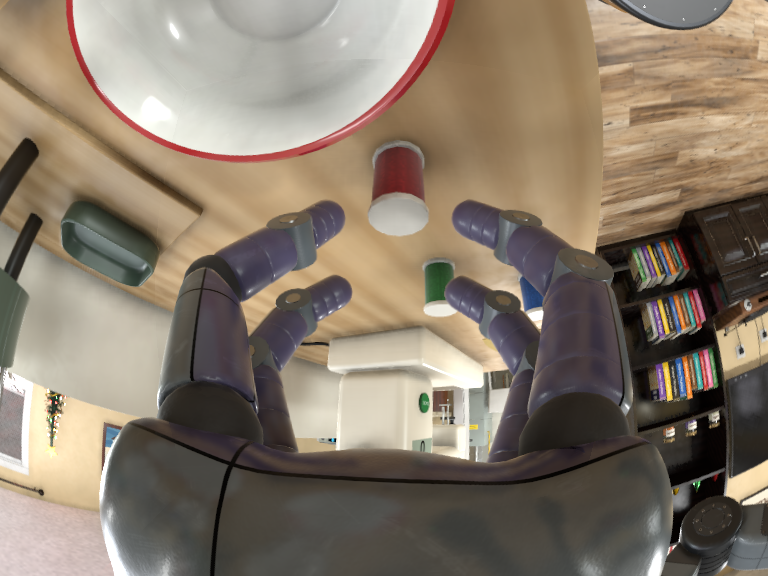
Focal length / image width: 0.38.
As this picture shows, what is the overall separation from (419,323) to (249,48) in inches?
14.92

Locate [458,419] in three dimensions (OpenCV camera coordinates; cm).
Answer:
(49.4, 87.2, 176.1)

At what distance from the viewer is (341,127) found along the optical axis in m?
0.082

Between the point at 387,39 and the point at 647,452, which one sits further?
the point at 387,39

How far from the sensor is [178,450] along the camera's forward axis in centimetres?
2.9

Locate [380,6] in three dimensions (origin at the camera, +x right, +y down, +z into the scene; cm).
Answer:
(-0.1, -9.7, 6.8)

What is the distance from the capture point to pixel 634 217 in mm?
1181

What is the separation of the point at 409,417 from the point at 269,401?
32.4 centimetres

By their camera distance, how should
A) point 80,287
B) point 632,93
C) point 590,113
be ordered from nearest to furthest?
point 590,113
point 80,287
point 632,93

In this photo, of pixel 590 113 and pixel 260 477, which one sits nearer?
pixel 260 477

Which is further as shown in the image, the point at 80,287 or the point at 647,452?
the point at 80,287

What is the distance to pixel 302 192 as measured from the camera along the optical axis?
0.601 feet

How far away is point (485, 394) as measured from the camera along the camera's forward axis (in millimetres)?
4005

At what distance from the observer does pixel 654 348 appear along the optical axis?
121.9cm

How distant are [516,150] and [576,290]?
11.2 cm

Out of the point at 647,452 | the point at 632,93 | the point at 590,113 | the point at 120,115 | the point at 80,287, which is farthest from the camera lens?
the point at 632,93

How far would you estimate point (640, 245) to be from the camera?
1277 mm

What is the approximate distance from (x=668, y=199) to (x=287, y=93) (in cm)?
186.5

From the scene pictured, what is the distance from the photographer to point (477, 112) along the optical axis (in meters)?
0.124

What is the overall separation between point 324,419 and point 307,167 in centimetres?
70.3

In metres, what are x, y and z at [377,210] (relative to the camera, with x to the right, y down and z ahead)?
(-0.003, -0.036, 0.133)

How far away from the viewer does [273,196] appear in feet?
0.610

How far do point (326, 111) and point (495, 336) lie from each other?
0.118 meters
